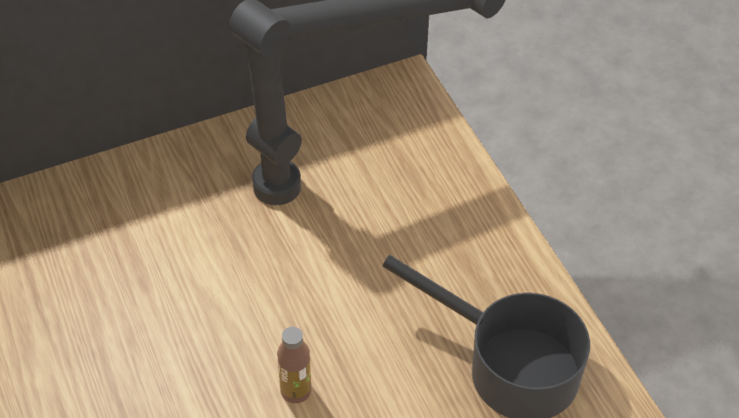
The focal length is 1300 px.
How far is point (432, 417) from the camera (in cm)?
193.4
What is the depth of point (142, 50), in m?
2.130
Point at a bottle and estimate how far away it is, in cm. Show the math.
Position in the image: (294, 367)
Edge pixels: (278, 365), (310, 364)
Apparent span = √((310 - 278)² + (365 - 364)²) = 32 px
Real span ≈ 4.5 cm
Distance from the camera = focal length · real span / apparent span = 1300 · 4.5 / 32 = 182.8 cm
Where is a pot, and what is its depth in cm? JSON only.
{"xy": [518, 347], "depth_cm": 200.9}
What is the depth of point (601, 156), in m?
3.227
